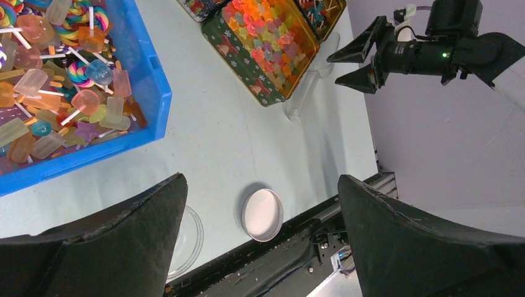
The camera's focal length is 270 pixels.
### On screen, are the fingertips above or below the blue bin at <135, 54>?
In the picture, the fingertips are below the blue bin at <135, 54>.

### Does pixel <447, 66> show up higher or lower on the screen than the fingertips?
In the camera image, pixel <447, 66> appears higher than the fingertips.

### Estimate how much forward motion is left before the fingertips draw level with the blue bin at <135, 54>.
Looks like 14.4 centimetres.

